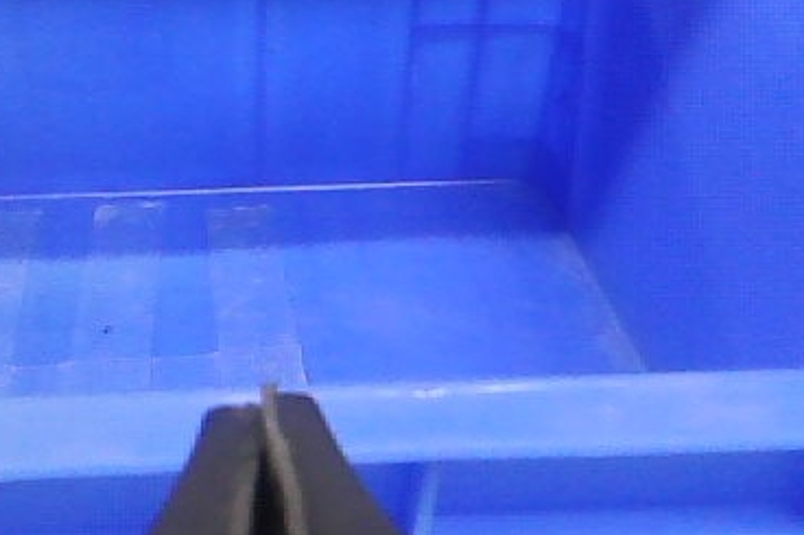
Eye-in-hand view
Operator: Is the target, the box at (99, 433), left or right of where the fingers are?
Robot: left
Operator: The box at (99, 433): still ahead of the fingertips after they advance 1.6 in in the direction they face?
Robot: no
